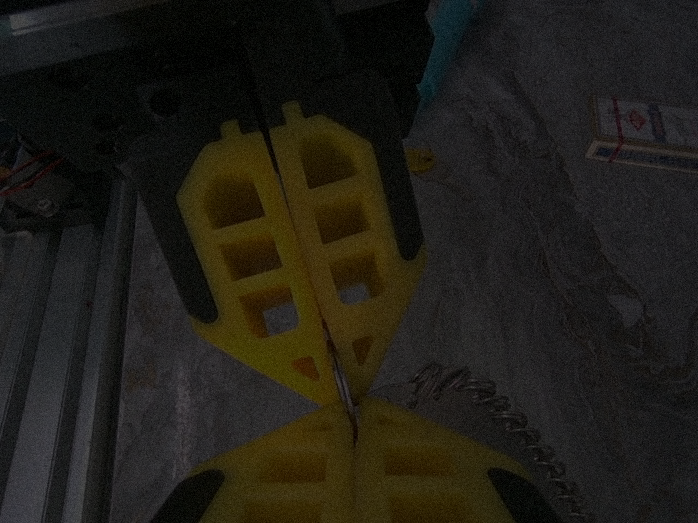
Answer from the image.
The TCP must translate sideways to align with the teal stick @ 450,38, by 91 millimeters to the right.
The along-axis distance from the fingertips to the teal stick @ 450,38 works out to 360 millimeters.
